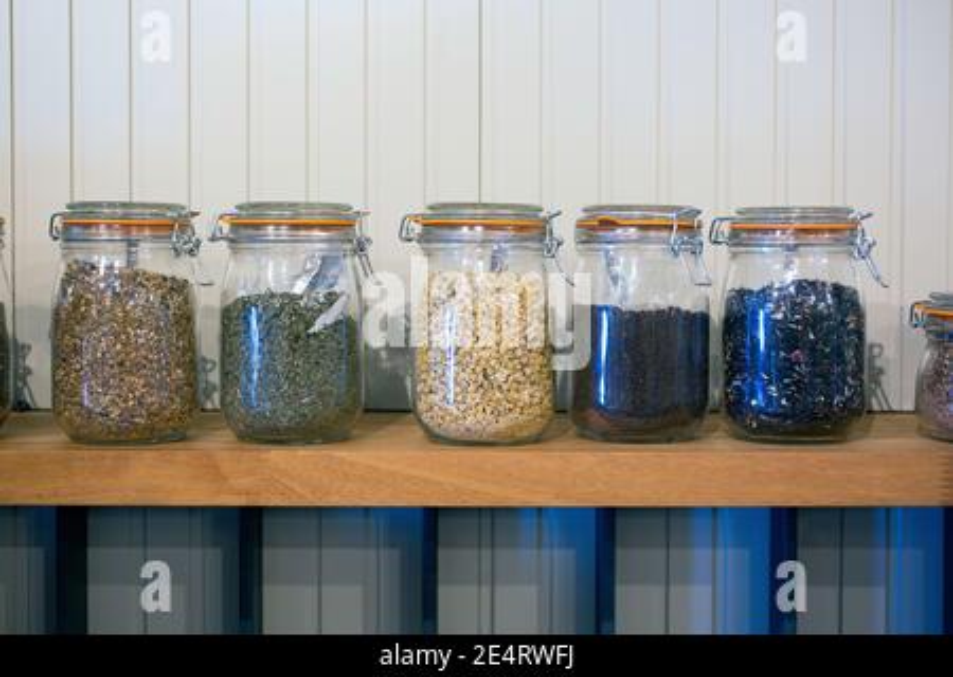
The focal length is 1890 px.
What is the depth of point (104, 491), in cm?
138.3
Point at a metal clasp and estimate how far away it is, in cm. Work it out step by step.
Position in the image: (867, 248)
Edge pixels: (858, 212), (882, 286)
Apparent size = sqrt((882 - 858)^2 + (286 - 212)^2) = 78 px
True size ≈ 6.1 cm
Distance = focal length * true size / apparent size = 1890 * 6.1 / 78 = 147.8 cm
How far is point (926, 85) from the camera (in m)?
1.602
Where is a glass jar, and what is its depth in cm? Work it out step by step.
Position in the image: (126, 322)
Edge pixels: (126, 204), (126, 443)
Apparent size = 443 - 204 = 239 px
True size ≈ 18.0 cm
Distance = focal length * true size / apparent size = 1890 * 18.0 / 239 = 142.3 cm
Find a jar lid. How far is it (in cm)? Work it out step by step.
Position in the image: (286, 221)
Edge pixels: (217, 225), (365, 214)
Apparent size = sqrt((365 - 217)^2 + (225 - 214)^2) = 148 px
True size ≈ 11.4 cm
Distance = focal length * true size / apparent size = 1890 * 11.4 / 148 = 145.6 cm
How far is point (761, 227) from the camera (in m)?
1.459
